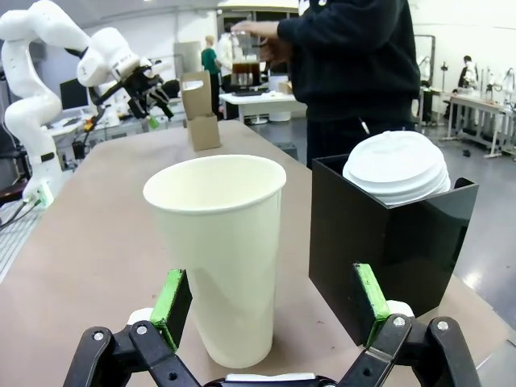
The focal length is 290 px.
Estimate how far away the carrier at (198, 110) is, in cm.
89.2
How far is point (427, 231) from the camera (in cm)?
19.5
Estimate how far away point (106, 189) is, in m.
0.615
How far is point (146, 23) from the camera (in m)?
5.192
